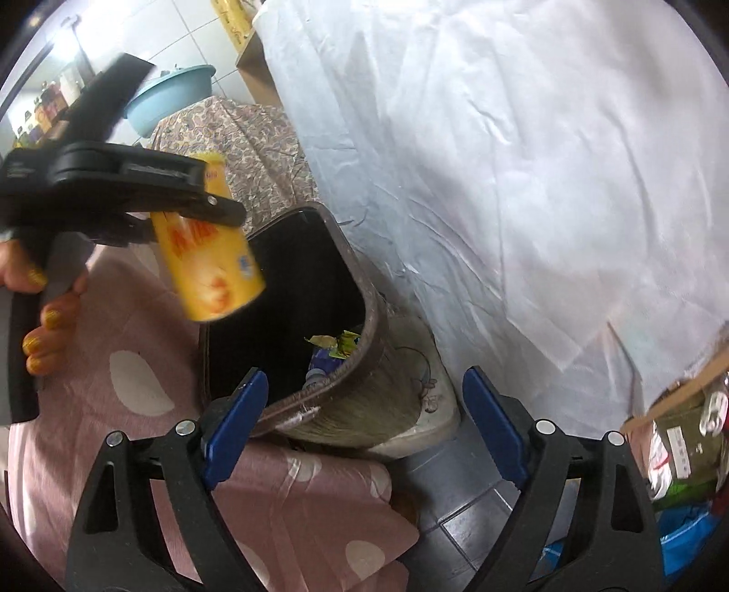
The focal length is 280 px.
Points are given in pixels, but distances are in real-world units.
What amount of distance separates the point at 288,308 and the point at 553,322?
16.54 inches

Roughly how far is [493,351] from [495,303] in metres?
0.074

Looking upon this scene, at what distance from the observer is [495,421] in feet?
0.262

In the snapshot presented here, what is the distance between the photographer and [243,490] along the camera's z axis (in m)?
0.201

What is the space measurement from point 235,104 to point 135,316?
697mm

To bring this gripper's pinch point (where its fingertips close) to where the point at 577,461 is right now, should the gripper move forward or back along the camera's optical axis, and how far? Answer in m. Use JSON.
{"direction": "back", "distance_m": 0.076}

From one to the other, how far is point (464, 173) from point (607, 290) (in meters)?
0.108

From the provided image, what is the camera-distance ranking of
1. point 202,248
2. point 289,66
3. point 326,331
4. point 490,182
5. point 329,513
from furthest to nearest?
point 326,331 > point 289,66 > point 329,513 > point 202,248 > point 490,182

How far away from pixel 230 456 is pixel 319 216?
1.099 ft

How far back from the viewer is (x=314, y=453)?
0.312 m

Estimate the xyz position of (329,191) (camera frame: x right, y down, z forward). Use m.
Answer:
(-0.070, -0.198, 0.517)

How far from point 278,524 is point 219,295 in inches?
9.45

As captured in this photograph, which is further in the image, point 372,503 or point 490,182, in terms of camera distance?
point 372,503

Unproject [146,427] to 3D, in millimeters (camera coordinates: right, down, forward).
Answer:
(-160, 97, 140)

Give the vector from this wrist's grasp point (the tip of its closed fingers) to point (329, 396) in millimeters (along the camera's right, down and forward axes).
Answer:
(-28, 40, 70)

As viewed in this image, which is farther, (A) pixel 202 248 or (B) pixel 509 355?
(B) pixel 509 355

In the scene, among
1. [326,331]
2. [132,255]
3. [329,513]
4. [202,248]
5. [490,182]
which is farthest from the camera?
[326,331]

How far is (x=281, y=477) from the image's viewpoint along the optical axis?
242 mm

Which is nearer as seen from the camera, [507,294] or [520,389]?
[507,294]

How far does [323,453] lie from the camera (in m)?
0.352

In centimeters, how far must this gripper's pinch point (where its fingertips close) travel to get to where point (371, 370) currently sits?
8.4

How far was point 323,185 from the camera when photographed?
1.712 ft

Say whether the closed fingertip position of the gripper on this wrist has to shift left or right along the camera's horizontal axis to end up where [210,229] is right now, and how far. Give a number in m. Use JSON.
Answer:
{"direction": "left", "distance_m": 0.103}

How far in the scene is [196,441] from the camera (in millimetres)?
63

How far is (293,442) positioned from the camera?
29.7cm

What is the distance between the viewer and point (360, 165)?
1.314 feet

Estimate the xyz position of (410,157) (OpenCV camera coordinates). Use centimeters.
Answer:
(3.5, -10.8, 20.1)
